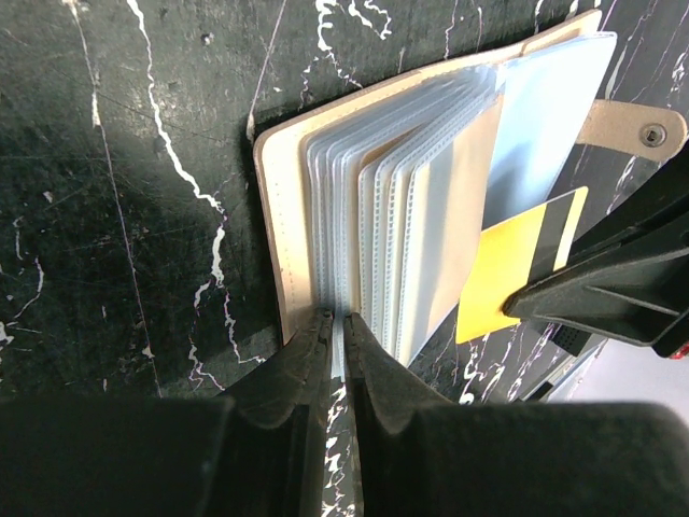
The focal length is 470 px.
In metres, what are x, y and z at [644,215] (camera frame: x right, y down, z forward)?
(0.135, -0.019, 0.208)

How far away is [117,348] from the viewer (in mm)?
113

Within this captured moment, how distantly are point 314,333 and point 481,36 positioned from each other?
107 mm

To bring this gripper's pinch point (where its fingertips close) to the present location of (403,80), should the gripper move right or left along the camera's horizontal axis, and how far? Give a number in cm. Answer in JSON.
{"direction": "right", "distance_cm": 1.9}

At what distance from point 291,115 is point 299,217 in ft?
0.086

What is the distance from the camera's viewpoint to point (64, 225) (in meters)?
0.090

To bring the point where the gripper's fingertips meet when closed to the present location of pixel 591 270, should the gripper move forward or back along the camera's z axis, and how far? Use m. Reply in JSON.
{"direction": "forward", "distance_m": 0.058}

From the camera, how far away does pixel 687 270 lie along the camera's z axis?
0.696 feet

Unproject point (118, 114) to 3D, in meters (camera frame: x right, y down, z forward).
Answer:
(-0.042, -0.027, 0.087)

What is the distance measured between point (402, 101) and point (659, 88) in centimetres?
25.5

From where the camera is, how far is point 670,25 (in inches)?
9.84

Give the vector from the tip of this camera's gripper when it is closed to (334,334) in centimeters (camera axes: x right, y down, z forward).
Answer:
(0.0, 0.5, 0.1)

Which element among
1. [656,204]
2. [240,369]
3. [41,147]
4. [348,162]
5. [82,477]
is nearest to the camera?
[82,477]

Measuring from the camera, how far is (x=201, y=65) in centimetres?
9.2

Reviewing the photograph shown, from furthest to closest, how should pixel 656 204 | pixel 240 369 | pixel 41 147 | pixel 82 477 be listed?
pixel 656 204
pixel 240 369
pixel 41 147
pixel 82 477

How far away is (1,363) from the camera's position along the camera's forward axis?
0.095 m

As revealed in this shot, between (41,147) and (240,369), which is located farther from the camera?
(240,369)

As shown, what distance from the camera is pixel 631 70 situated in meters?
0.247

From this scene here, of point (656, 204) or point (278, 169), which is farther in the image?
point (656, 204)

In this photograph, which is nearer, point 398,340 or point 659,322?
point 398,340

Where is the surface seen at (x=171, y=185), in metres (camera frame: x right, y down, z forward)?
(-0.038, -0.016, 0.101)

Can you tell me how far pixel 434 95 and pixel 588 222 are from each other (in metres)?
0.255

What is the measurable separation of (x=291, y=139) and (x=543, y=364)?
1.518 ft

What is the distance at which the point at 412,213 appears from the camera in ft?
0.386

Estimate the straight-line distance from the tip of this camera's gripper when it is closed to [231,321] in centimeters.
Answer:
3.3

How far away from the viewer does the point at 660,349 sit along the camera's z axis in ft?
0.749

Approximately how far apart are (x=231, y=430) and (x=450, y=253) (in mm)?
126
